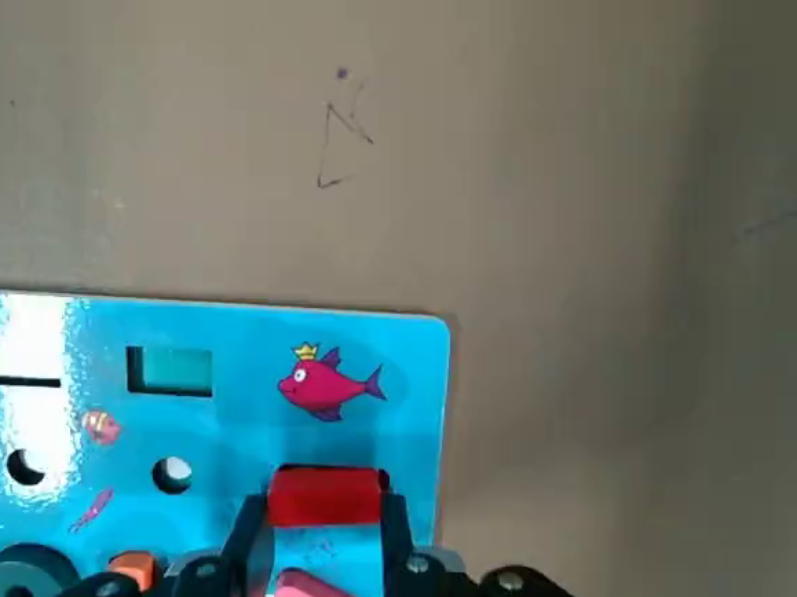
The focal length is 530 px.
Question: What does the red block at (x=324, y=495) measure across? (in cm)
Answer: 1.7 cm.

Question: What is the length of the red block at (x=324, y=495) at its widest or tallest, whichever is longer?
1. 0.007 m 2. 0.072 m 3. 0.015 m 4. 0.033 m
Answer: 4

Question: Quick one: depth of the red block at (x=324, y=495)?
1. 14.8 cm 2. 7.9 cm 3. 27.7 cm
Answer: 1

